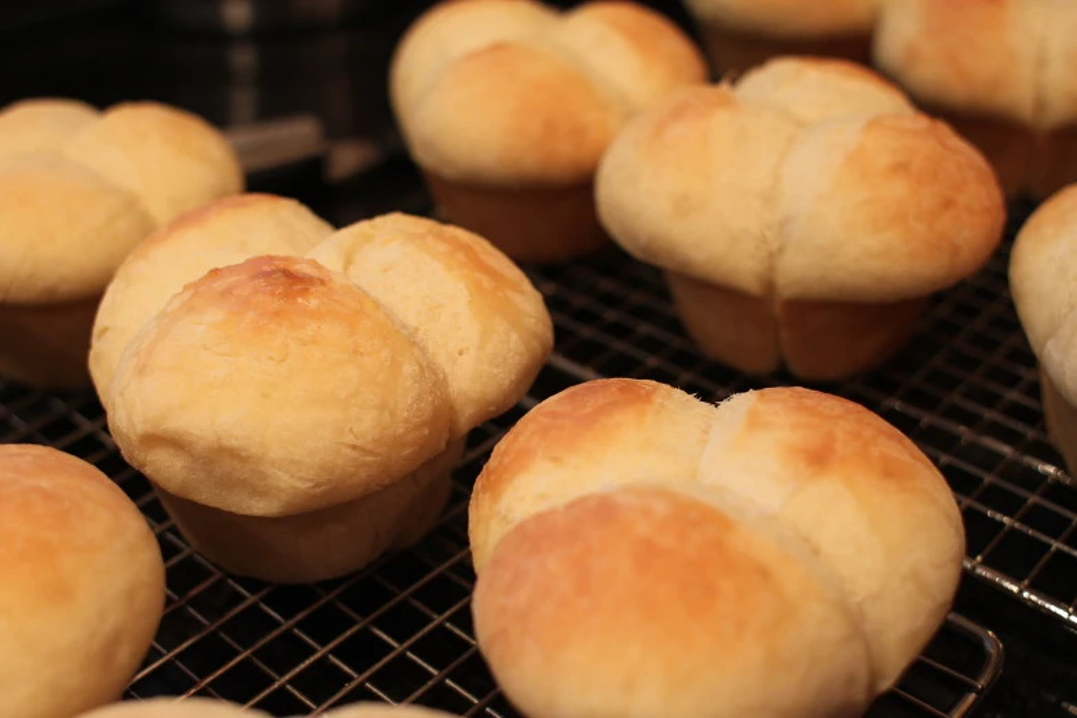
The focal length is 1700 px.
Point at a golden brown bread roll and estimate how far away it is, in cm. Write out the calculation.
Pixel: (709, 553)
Endpoints: (473, 557), (960, 549)
Span in pixels = sqrt((960 - 473)^2 + (557 - 549)^2) = 487 px
Real span ≈ 8.0 cm
Depth = focal length * real span / span in pixels = 1700 * 8.0 / 487 = 27.9 cm
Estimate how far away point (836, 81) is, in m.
0.404
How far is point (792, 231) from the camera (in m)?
0.362
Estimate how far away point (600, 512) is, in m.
0.279
